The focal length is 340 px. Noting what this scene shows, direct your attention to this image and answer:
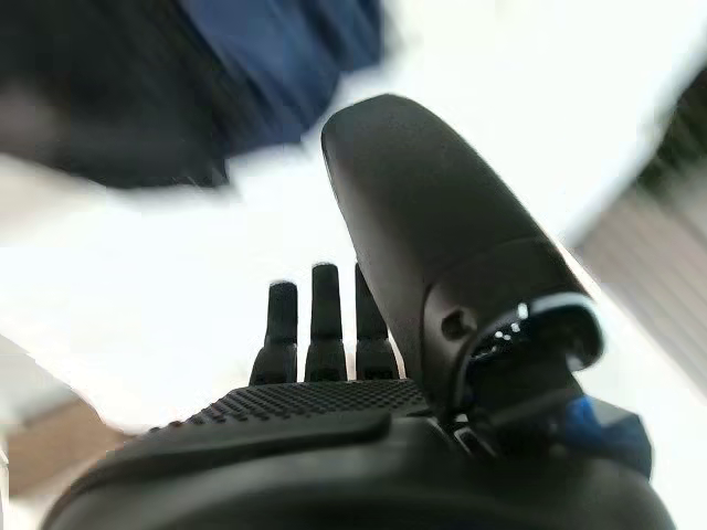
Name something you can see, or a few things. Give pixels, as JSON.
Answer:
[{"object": "blue cloth", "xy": [287, 45]}]

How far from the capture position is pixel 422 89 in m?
0.60
